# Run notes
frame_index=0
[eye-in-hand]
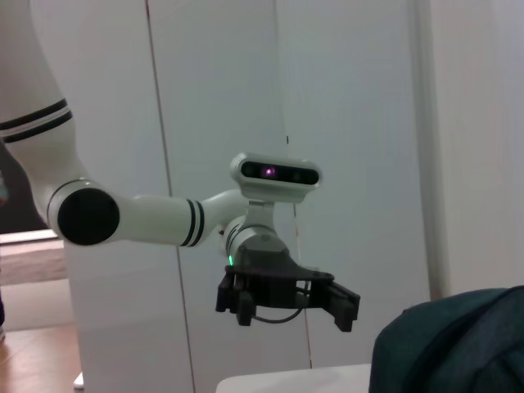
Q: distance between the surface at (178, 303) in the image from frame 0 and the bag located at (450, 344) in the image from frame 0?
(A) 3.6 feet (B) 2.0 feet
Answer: A
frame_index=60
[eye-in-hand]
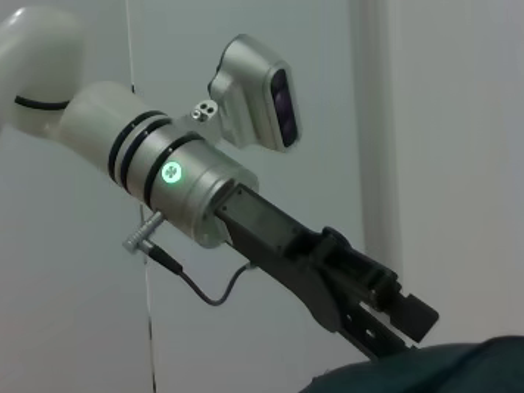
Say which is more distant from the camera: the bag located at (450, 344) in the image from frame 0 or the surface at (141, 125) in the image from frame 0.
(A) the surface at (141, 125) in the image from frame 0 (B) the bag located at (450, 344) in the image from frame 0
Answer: A
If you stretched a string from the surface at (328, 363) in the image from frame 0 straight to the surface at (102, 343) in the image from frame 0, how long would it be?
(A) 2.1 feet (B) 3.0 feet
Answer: A
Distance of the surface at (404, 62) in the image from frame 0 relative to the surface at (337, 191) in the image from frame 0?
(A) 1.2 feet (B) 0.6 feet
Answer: A
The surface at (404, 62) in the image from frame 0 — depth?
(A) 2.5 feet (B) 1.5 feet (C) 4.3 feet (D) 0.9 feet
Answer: C
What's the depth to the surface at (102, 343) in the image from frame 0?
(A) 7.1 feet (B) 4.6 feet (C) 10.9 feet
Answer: B
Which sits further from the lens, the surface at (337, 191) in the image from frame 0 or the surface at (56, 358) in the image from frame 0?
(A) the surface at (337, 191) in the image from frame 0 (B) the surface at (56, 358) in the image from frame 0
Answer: B
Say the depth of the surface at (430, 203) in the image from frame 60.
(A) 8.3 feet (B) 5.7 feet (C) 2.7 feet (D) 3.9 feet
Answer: D
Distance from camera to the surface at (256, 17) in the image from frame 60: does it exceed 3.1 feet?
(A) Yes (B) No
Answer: A
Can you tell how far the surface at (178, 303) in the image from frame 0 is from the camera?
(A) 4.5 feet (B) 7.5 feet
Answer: A
